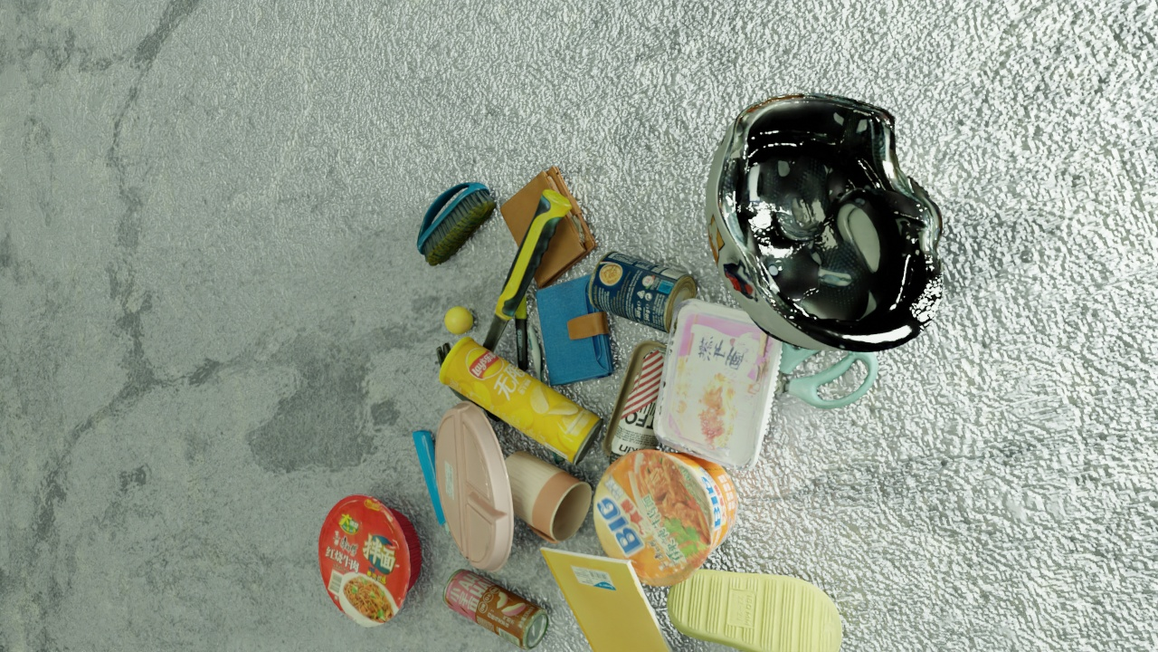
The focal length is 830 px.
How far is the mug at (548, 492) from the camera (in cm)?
108.7
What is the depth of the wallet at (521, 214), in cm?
110.7
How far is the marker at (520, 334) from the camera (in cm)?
113.9
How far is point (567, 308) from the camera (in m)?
1.06
